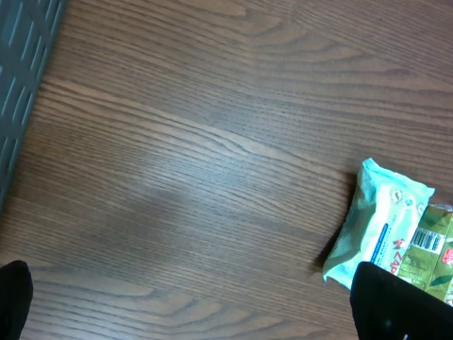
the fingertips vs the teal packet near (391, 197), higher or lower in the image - lower
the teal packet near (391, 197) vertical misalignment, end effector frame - down: 7.4 centimeters
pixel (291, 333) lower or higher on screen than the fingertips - lower
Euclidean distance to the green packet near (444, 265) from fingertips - 32.2 centimeters
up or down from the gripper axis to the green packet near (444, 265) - down
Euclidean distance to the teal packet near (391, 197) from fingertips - 26.6 centimeters
